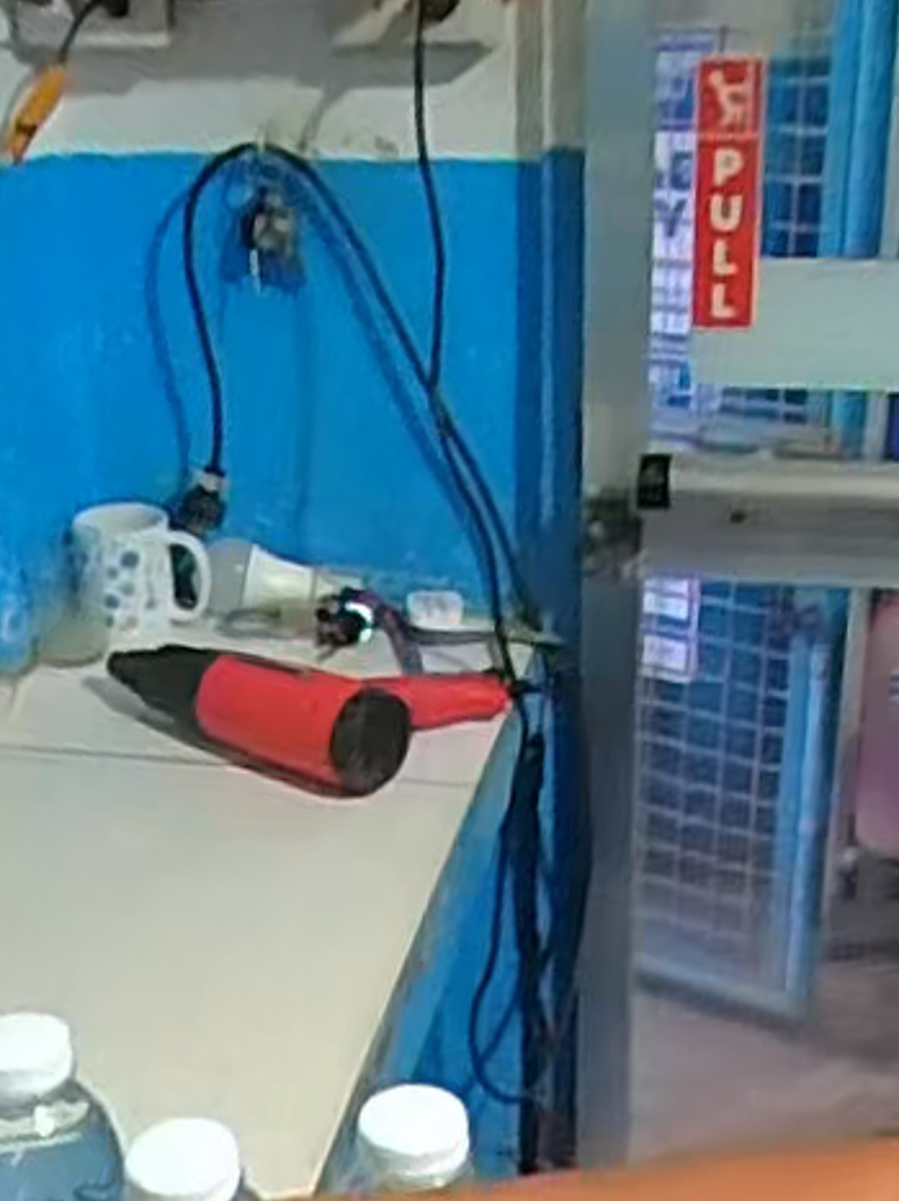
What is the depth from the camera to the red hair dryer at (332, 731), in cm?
125.2
